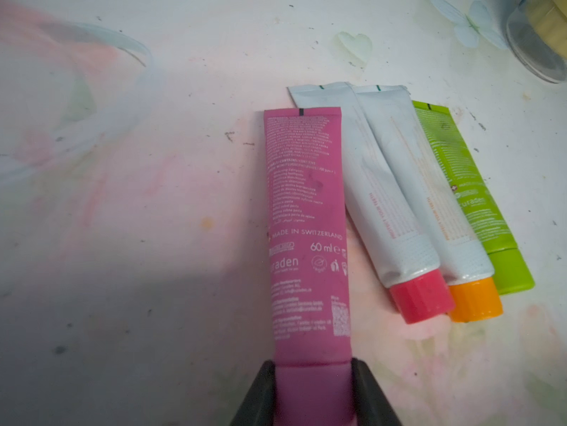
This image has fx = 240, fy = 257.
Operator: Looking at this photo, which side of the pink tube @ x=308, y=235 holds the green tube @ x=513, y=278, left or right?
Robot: Right
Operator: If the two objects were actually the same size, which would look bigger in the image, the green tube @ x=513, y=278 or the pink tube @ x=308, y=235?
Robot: The pink tube
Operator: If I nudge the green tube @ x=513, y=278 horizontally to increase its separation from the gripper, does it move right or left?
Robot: Right
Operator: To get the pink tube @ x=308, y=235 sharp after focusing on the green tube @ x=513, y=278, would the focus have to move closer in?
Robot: Yes
